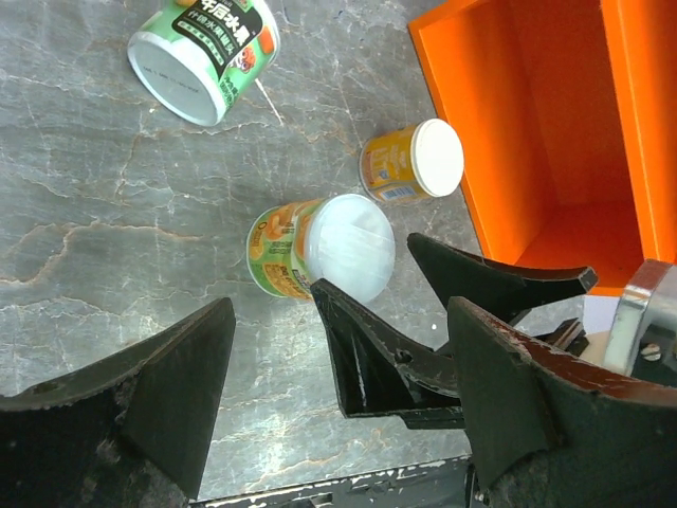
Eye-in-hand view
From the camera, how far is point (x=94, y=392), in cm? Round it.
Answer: roughly 7 centimeters
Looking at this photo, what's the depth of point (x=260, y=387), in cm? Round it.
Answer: roughly 32 centimeters
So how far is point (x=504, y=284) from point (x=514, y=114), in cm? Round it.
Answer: roughly 40 centimeters
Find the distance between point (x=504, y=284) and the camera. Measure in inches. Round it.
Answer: roughly 10 inches
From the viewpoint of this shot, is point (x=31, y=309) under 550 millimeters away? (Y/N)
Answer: Y
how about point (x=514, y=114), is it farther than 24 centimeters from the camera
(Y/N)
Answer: Y
